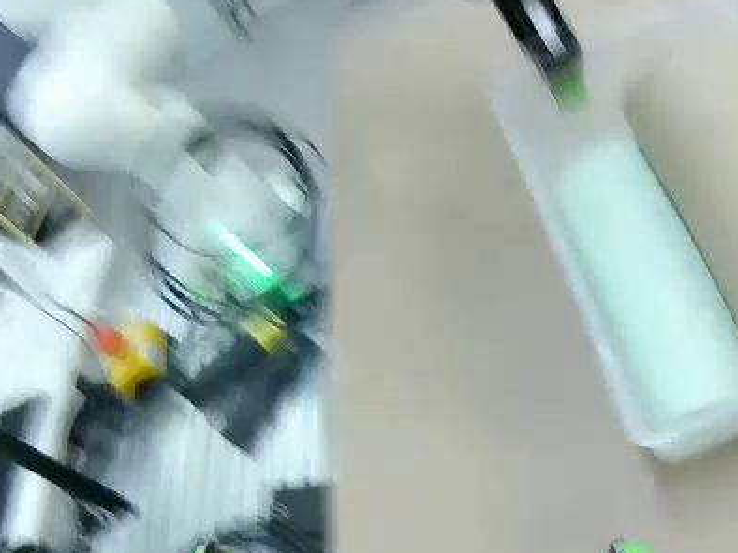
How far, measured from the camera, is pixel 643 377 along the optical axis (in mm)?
319

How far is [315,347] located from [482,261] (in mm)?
307

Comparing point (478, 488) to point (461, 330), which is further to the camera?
point (461, 330)

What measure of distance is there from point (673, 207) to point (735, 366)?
0.092 m

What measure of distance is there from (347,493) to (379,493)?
2.6 cm

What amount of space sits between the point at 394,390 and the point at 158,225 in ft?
1.496

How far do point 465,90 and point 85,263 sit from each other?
2.548 ft

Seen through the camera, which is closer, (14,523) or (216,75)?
(14,523)

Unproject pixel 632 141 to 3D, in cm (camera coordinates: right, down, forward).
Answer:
(14.6, -7.9, 36.0)

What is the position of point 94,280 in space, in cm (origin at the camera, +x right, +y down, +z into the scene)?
(-46.7, -0.3, 109.9)

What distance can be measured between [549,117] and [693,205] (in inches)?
7.54

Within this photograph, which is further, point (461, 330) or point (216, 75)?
point (216, 75)

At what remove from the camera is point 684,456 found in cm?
34.0

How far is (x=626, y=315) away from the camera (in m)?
0.335

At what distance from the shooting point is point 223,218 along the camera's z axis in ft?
2.753

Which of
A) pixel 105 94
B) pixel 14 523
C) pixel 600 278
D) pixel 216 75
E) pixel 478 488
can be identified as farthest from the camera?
pixel 216 75

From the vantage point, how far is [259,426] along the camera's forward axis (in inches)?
29.47

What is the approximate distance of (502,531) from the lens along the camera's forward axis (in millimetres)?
377

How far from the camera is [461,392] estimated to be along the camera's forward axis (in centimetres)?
45.6

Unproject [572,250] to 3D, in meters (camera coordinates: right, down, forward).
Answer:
(0.114, -0.016, 0.374)

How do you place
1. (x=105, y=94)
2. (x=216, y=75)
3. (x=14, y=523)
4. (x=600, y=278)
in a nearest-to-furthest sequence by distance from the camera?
1. (x=600, y=278)
2. (x=105, y=94)
3. (x=14, y=523)
4. (x=216, y=75)

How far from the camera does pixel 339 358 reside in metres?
0.541

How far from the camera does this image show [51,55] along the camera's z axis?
0.678m
